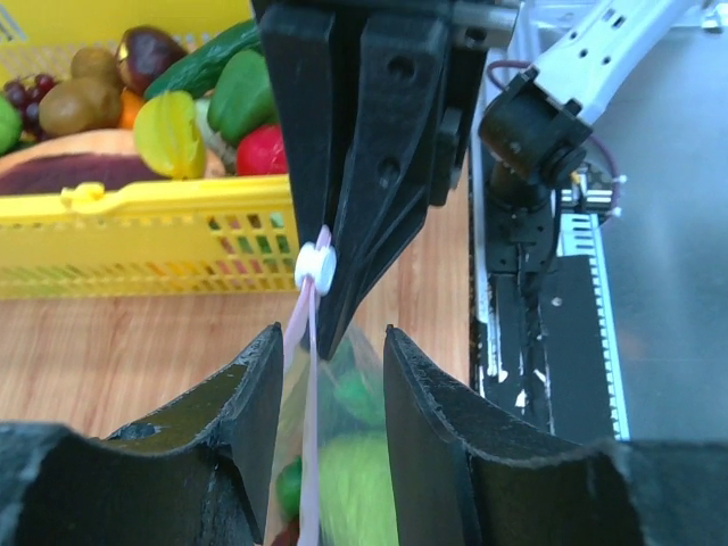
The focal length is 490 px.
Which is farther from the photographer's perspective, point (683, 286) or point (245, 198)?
point (683, 286)

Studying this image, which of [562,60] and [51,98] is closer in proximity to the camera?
[562,60]

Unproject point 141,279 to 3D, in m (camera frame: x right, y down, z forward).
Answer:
(-0.211, 0.006, 0.454)

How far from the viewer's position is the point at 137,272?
1.430 feet

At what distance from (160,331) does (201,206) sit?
0.263m

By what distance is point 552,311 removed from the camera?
0.494 m

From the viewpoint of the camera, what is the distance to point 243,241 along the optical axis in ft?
1.235

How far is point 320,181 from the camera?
16.6 centimetres

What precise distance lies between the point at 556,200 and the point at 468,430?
426mm

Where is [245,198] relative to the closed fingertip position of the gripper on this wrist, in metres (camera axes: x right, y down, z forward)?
(-0.060, -0.062, 0.136)

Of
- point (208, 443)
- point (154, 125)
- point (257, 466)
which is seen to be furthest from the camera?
point (154, 125)

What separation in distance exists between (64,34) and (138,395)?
401 millimetres

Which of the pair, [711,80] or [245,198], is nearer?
[245,198]

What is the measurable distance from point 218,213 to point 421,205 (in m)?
0.145

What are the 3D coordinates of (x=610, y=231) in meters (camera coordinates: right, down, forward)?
(0.258, -0.044, 0.530)

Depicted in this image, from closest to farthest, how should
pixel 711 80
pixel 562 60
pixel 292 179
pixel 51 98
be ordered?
pixel 292 179 < pixel 562 60 < pixel 51 98 < pixel 711 80

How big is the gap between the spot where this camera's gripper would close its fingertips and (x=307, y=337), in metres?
0.041

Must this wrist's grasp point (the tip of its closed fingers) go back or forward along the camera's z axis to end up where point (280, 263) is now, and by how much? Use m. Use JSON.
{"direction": "forward", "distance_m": 0.272}

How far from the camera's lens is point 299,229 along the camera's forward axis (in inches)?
6.93

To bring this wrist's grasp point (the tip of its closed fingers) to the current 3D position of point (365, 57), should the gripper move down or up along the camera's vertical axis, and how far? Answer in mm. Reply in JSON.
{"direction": "up", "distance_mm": 79}

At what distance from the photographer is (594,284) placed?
0.505m

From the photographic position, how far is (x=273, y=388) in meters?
0.119

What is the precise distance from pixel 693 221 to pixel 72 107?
25.37 inches

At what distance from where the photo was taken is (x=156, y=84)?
0.468m

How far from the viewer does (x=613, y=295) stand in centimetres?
50.1

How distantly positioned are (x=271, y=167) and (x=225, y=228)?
0.104 m

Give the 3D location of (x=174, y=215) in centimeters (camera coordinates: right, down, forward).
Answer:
(-11.8, -3.6, 29.9)
